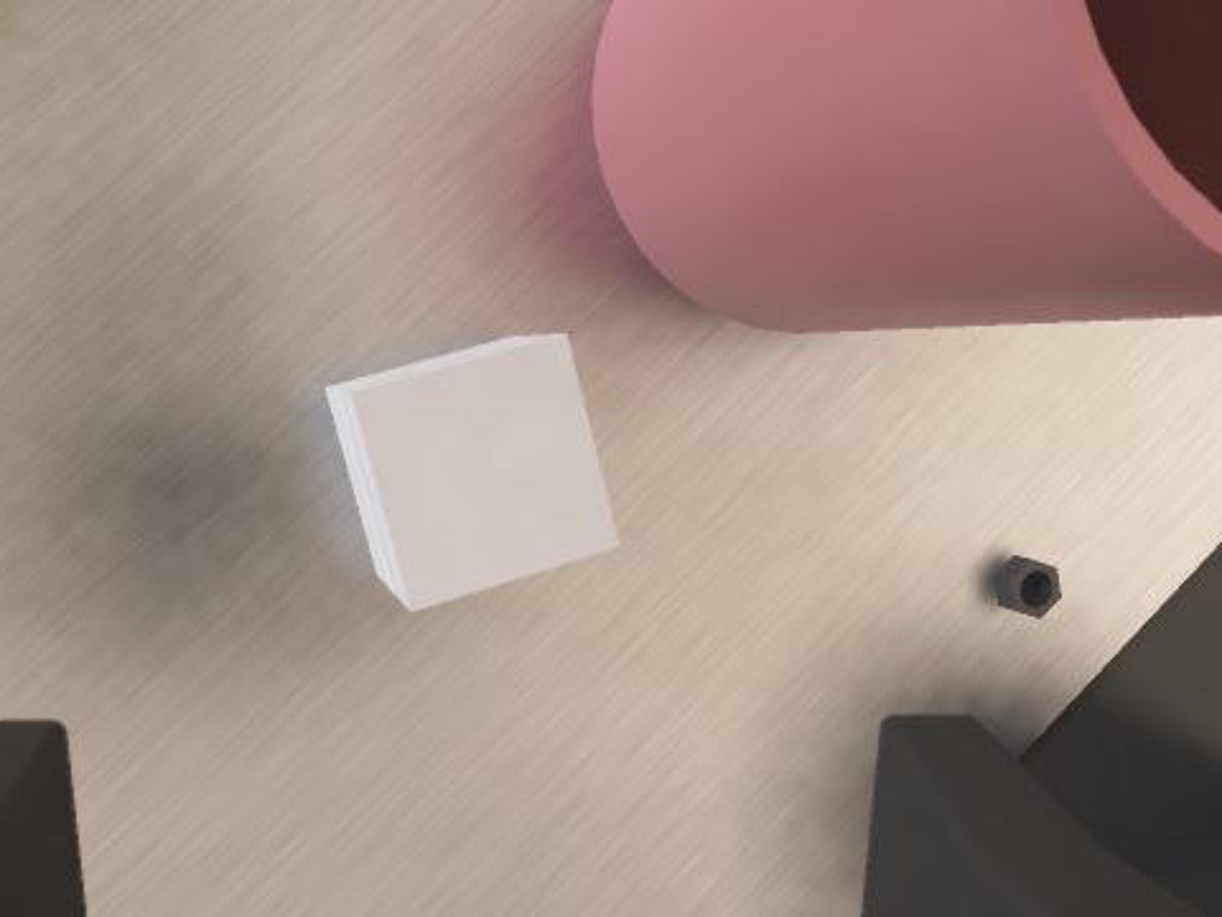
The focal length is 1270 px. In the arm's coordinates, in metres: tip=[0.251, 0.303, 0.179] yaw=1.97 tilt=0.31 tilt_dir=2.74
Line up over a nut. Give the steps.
Nut: at (1039, 594)
Where the gripper would land: (334, 609)
Gap right in the picture: about 0.127 m
Gap up in the picture: about -0.003 m
Picture right, in the arm's axes = (cos(yaw), sin(yaw)) = (cos(1.97), sin(1.97)) = (-0.389, 0.921)
Picture up, in the arm's axes = (-sin(yaw), cos(yaw)) = (-0.921, -0.389)
Move = gap right * picture right + gap up * picture up = 0.127 * (-0.389, 0.921) + (-0.003) * (-0.921, -0.389) = (-0.047, 0.118) m
Target = tip + move = (0.251, 0.303) + (-0.047, 0.118) = (0.204, 0.421) m
Length of the move = sqrt((-0.047)^2 + 0.118^2) = 0.127 m
Lined up to begin with (within 0.02 m)? 0.127 >= 0.02, so no
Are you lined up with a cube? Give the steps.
Cube: at (474, 467)
Where the gripper would land: (334, 609)
Gap right in the picture: about 0.016 m
Gap up in the picture: about 0.025 m
Picture right, in the arm's axes = (cos(yaw), sin(yaw)) = (cos(1.97), sin(1.97)) = (-0.389, 0.921)
Picture up, in the arm's axes = (-sin(yaw), cos(yaw)) = (-0.921, -0.389)
Move = gap right * picture right + gap up * picture up = 0.016 * (-0.389, 0.921) + 0.025 * (-0.921, -0.389) = (-0.029, 0.005) m
Target = tip + move = (0.251, 0.303) + (-0.029, 0.005) = (0.222, 0.308) m
Length of the move = sqrt((-0.029)^2 + 0.005^2) = 0.029 m
Lined up (within 0.02 m)? 0.029 >= 0.02, so no
